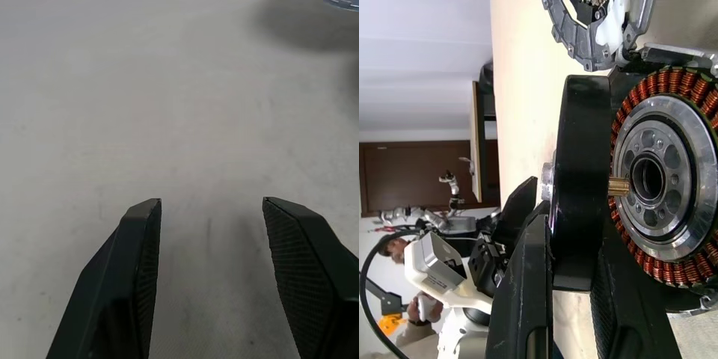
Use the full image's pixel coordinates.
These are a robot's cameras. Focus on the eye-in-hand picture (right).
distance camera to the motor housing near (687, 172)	9.8 cm.
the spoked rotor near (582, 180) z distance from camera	7.5 cm.
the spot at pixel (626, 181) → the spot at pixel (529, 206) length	15.5 cm.
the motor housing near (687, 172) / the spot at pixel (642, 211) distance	3.1 cm.
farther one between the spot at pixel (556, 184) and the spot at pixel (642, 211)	The spot at pixel (642, 211).
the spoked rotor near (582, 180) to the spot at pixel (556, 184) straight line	0.7 cm.
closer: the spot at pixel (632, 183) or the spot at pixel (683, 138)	The spot at pixel (683, 138).
